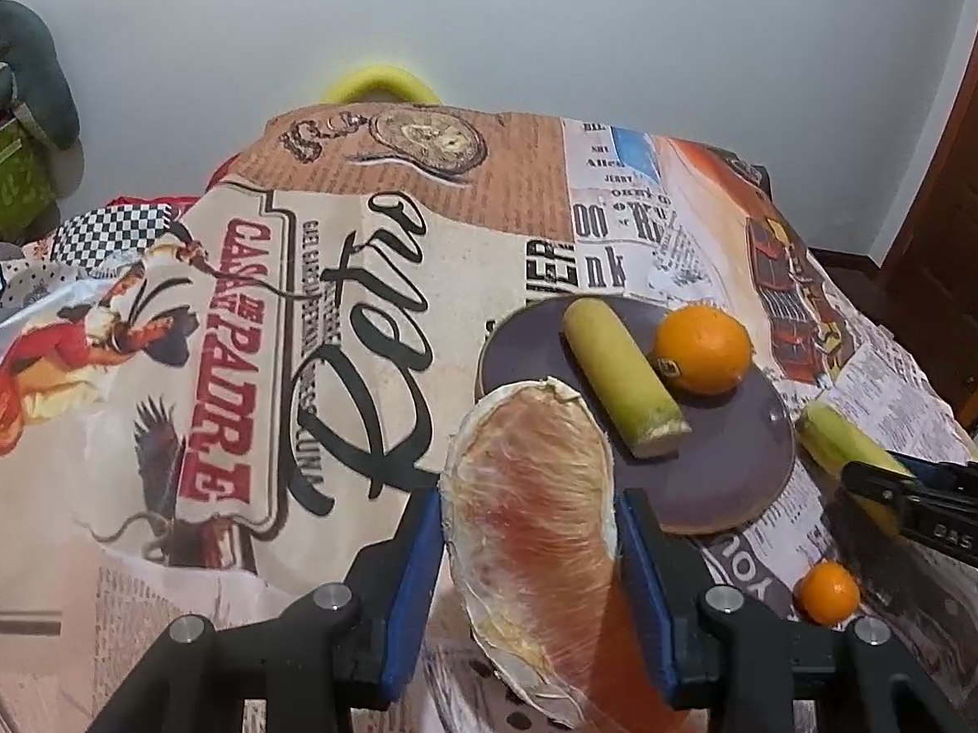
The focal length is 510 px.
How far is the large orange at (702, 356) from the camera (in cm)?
31.8
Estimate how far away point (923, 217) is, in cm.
159.6
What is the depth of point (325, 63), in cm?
99.4
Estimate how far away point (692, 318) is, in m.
0.302
